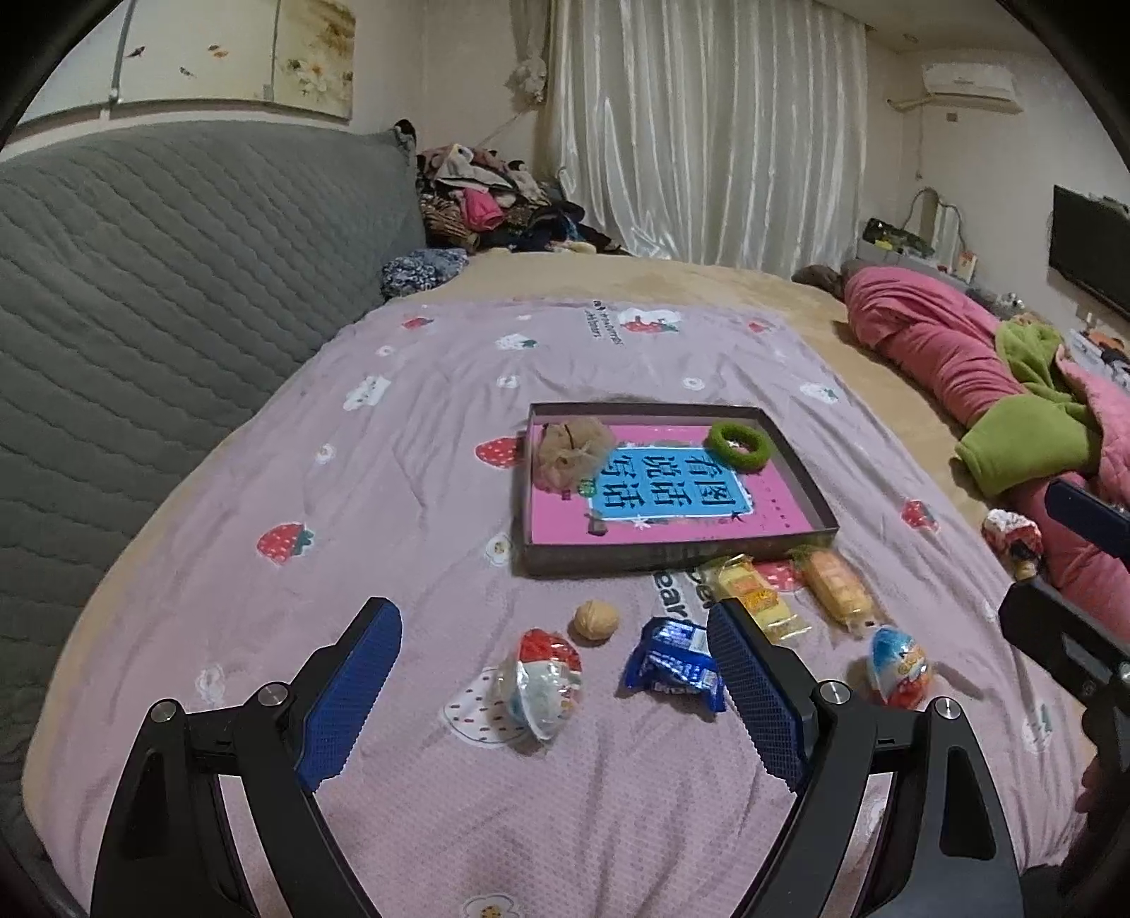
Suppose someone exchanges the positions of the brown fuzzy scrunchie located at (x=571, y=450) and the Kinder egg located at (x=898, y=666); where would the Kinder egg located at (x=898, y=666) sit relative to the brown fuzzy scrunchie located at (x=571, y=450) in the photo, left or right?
left

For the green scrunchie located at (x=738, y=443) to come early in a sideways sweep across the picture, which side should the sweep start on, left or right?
right

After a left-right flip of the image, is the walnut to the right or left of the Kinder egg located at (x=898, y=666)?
right

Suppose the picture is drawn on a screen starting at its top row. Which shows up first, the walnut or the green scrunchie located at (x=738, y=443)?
the green scrunchie

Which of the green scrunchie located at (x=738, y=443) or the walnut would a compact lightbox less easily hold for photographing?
the green scrunchie

